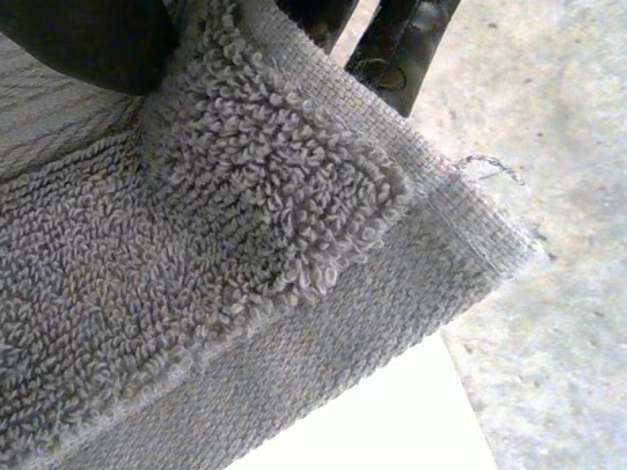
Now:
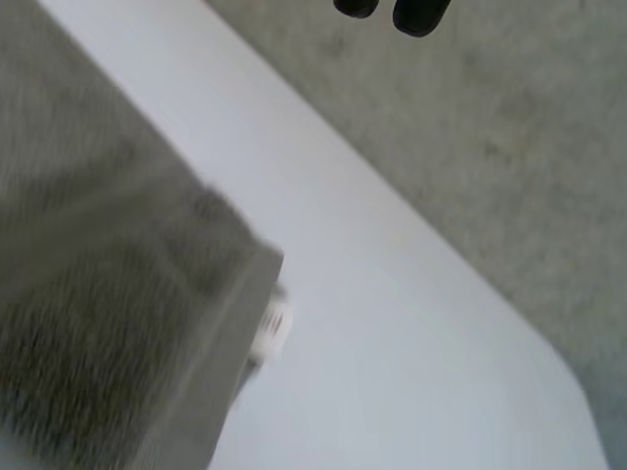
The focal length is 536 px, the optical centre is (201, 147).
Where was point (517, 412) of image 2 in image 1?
out of view
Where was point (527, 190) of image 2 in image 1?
[560, 301]
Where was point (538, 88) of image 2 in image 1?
out of view
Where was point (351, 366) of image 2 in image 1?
[253, 458]
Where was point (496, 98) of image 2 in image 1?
[574, 176]
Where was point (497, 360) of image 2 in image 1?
out of view
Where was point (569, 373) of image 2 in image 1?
out of view
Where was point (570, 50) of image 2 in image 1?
out of view
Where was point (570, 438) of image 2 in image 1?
out of view
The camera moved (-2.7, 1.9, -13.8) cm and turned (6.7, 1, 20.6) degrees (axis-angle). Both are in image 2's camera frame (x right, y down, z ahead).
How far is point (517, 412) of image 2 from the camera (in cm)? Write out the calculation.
Match in image 1: out of view, so can't triangulate
Depth by eye ≈ 51.1 cm
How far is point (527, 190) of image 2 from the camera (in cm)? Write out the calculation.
Match in image 1: (560, 301)
Lens distortion: small
Corrected for the turn = (560, 301) rotated by (-6.7, -1, -20.6) degrees = (599, 228)
Parallax in x = 599 - 527 = 72 px
Pixels from centre = 599 - 201 = 398 px
Depth = (focal length · move right - pixels from centre · move ahead) / parallax = (536 · (-2.7) - 398 · (-13.8)) / 72 = (-1447.2 - (-5492.4)) / 72 = 4045.2 / 72 = 56.2 cm
